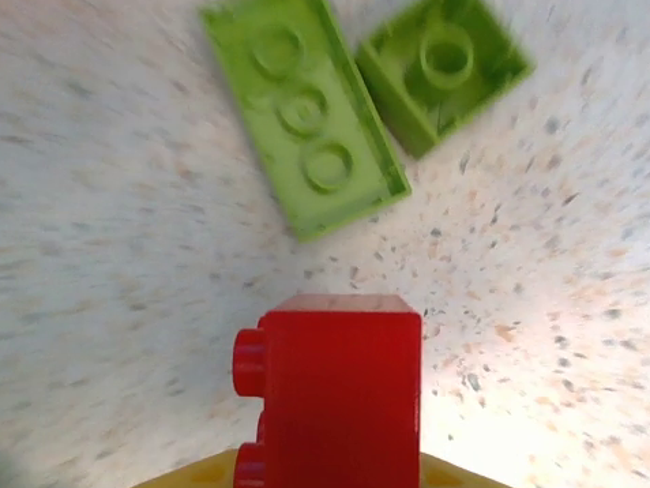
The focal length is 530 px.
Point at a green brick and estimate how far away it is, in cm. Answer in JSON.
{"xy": [443, 59], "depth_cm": 13.2}
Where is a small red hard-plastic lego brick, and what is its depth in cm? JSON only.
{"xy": [327, 472], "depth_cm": 6.7}
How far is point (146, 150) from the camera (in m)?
0.142
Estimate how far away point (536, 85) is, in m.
0.152
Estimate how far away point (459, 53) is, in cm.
12.9
